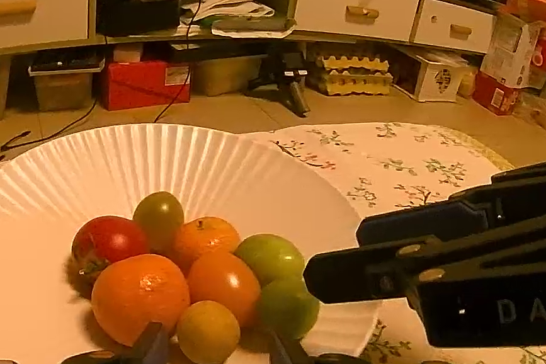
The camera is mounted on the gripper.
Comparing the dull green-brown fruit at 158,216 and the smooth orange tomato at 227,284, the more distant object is the dull green-brown fruit.
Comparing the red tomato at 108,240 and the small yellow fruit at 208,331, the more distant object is the red tomato.
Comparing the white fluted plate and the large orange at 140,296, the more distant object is the white fluted plate.
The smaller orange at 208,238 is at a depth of 0.232m.
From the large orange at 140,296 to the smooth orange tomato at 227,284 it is 0.039m.
